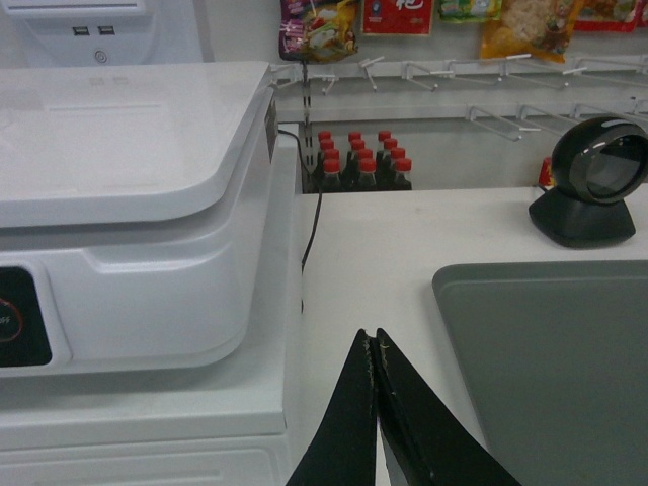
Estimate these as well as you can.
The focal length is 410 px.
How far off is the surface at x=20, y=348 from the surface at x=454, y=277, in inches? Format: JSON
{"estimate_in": 13.9}
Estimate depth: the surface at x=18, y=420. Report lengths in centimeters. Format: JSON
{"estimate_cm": 16.2}
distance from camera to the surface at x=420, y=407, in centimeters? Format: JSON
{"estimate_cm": 7.3}
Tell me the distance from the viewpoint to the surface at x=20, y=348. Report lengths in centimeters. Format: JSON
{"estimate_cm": 14.4}
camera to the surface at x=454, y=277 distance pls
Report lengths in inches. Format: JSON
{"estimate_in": 16.1}
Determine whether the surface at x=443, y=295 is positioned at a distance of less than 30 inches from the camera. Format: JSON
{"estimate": true}
